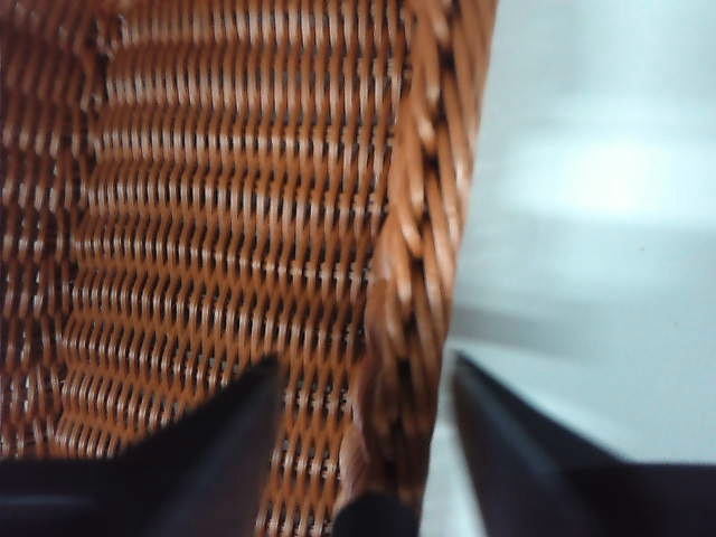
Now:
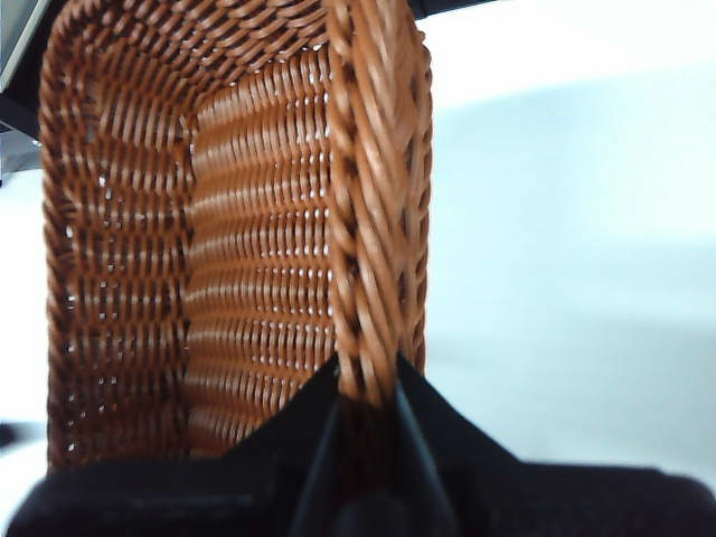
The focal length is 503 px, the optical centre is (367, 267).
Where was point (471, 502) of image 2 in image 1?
on the gripper
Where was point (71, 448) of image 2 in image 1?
out of view
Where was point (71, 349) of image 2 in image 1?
out of view
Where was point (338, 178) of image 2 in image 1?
moved
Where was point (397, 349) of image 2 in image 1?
moved
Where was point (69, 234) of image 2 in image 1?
out of view
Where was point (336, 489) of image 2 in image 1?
on the gripper
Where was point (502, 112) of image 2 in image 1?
out of view
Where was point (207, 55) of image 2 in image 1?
out of view
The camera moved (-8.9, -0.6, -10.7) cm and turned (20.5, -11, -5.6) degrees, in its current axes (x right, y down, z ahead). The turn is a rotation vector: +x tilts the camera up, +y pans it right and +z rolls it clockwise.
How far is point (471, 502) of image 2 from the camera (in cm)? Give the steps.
Same point in image 1: it moves with the camera, so can't triangulate
Depth ~ 6.5 cm
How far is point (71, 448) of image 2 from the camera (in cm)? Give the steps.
Same point in image 1: out of view, so can't triangulate
Depth ~ 22.1 cm
